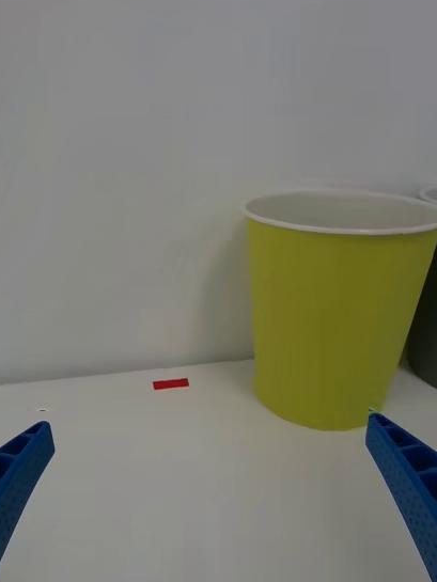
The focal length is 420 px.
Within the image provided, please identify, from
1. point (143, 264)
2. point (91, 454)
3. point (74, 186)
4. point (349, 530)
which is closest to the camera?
point (349, 530)

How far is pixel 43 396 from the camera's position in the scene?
524 millimetres

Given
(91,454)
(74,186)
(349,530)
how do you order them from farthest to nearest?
(74,186)
(91,454)
(349,530)

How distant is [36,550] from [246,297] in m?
0.37

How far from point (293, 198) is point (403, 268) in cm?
19.5

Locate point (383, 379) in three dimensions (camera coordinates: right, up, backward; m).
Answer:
(0.176, -0.095, -0.447)

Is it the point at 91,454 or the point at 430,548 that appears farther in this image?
the point at 91,454

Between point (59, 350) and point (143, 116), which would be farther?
point (59, 350)

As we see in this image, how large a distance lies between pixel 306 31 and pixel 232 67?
0.09m

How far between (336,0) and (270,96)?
116mm

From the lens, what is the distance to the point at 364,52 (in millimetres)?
489

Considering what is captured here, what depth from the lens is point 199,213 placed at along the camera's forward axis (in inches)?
20.47

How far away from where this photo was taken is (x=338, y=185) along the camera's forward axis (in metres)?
0.54

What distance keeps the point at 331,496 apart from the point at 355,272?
20.6 cm

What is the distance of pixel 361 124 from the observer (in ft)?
1.70

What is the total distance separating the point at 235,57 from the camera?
0.46 meters

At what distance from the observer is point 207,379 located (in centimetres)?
55.8

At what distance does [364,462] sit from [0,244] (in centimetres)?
46.9

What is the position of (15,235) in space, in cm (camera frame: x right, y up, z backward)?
(-23.7, 6.5, -48.9)

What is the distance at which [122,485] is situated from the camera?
0.39 meters

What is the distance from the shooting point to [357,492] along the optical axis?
38.2 cm

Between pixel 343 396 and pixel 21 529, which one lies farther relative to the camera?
pixel 343 396

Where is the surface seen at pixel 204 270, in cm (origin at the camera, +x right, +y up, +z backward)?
(-1.8, 2.6, -55.0)
